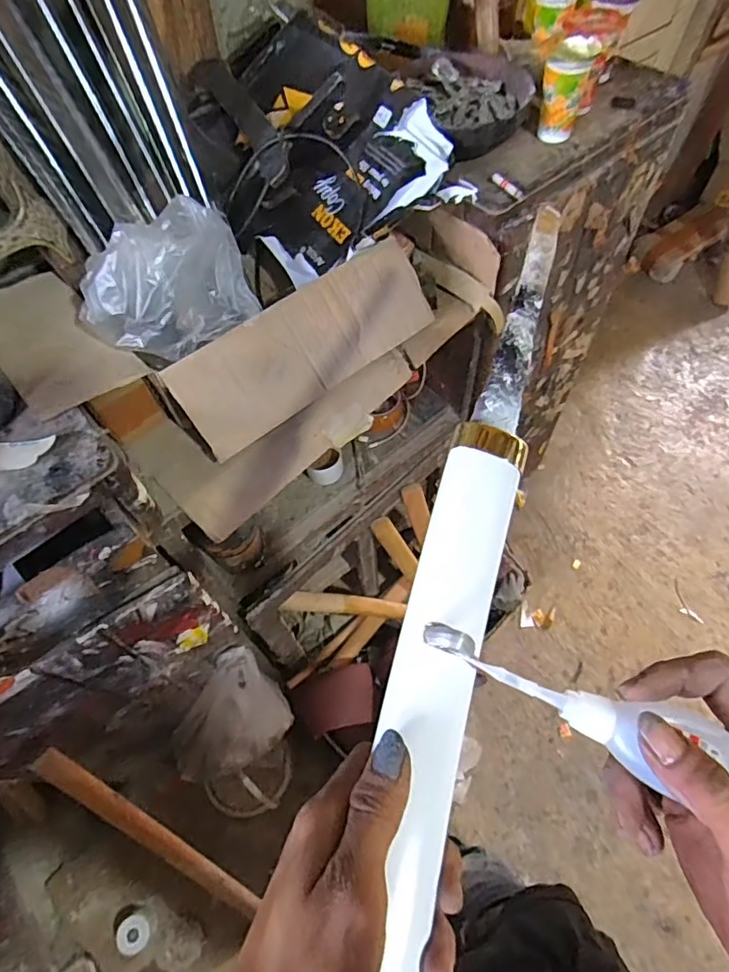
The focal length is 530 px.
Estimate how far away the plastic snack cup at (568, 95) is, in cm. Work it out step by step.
Edge pixels: (580, 35), (543, 143)
Real size ≈ 14.0 cm
Apparent size = √((580 − 543)² + (143 − 35)²) = 114 px
Distance = focal length × real size / apparent size = 530 × 14.0 / 114 = 65.1 cm
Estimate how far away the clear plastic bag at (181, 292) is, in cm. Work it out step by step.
Edge pixels: (81, 323), (237, 245)
Real size ≈ 17.5 cm
Apparent size = √((237 − 81)² + (323 − 245)²) = 174 px
Distance = focal length × real size / apparent size = 530 × 17.5 / 174 = 53.3 cm
